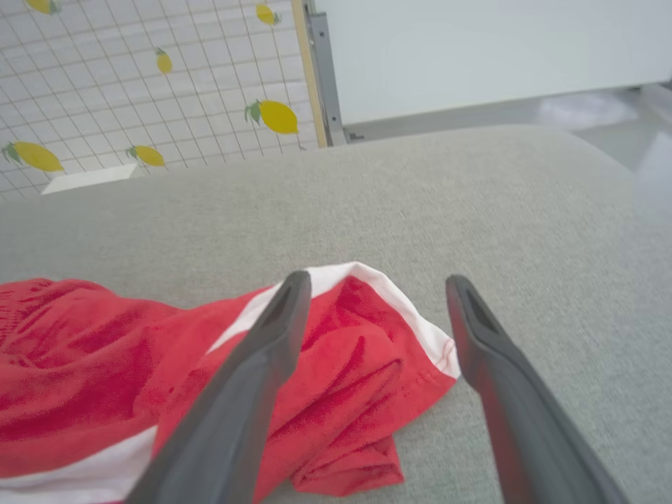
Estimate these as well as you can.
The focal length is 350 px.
In this photo, of the spot at pixel (x=419, y=384) and the spot at pixel (x=173, y=270), the one closer to the camera is the spot at pixel (x=419, y=384).
As the crow flies, the spot at pixel (x=523, y=263) to the spot at pixel (x=176, y=44) is 78.7 cm.
The spot at pixel (x=523, y=263) is at a depth of 23.4 cm.
From the camera's viewpoint, the closer of the spot at pixel (x=536, y=47) and the spot at pixel (x=320, y=350) is the spot at pixel (x=320, y=350).
Of the spot at pixel (x=176, y=44) and the spot at pixel (x=463, y=195), the one in front from the camera's view is the spot at pixel (x=463, y=195).
The estimated distance from the spot at pixel (x=320, y=350) to the spot at pixel (x=419, y=384) is 5.5 cm.
